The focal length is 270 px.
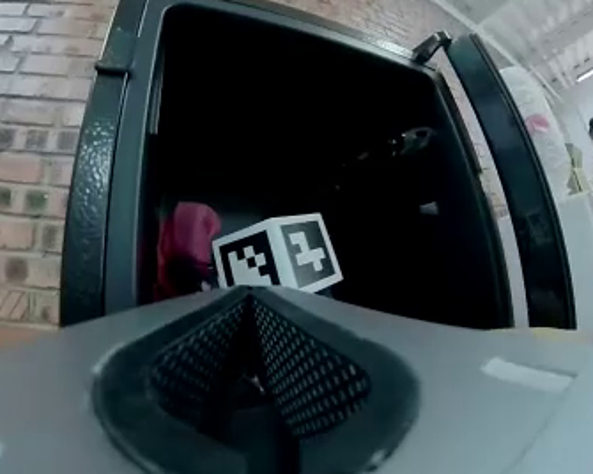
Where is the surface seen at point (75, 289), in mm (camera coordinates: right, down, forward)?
(-93, 29, 96)

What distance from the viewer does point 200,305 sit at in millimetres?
100

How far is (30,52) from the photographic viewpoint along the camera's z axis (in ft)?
0.99

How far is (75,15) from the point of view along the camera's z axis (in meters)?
0.35

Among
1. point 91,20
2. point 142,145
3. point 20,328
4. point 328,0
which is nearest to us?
point 142,145

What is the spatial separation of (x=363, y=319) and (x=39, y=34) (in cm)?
76.7

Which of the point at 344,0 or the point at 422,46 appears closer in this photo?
the point at 422,46

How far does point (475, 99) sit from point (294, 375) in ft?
1.07

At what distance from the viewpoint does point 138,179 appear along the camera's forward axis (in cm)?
11.4

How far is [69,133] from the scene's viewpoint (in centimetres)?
36.3

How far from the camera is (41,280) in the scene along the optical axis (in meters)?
0.34

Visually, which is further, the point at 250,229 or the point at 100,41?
the point at 100,41

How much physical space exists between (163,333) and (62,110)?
0.55 m

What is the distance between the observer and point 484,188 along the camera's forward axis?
0.890 ft

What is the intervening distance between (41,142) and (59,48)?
23.6 centimetres

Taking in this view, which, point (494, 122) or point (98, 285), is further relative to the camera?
point (494, 122)

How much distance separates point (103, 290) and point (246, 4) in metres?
0.23

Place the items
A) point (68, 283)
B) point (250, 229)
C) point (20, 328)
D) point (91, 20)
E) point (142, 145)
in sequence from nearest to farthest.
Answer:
1. point (68, 283)
2. point (142, 145)
3. point (250, 229)
4. point (20, 328)
5. point (91, 20)

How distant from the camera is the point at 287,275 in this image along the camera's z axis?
207mm

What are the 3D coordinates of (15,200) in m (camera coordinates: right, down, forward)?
(-0.479, -0.028, 0.313)

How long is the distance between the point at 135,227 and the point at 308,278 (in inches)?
5.53

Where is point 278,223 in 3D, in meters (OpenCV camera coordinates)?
(-0.014, -0.010, 0.214)

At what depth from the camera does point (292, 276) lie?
0.21m
